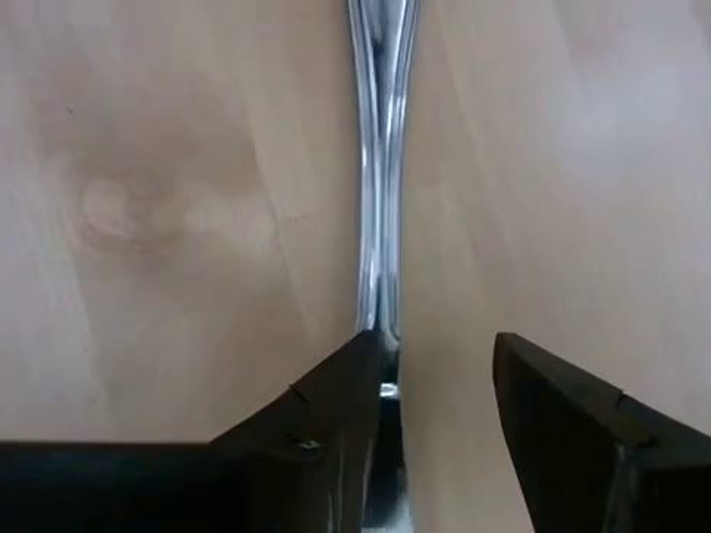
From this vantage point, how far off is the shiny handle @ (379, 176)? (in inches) I'd say 4.6 inches.
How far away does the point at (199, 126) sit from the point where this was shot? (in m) Looks like 0.115 meters.
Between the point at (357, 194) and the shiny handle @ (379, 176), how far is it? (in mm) Estimated: 7 millimeters.
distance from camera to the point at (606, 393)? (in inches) It's 2.8 inches away.
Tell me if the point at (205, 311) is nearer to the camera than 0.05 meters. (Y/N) N
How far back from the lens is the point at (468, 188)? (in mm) About 123 millimeters from the camera.
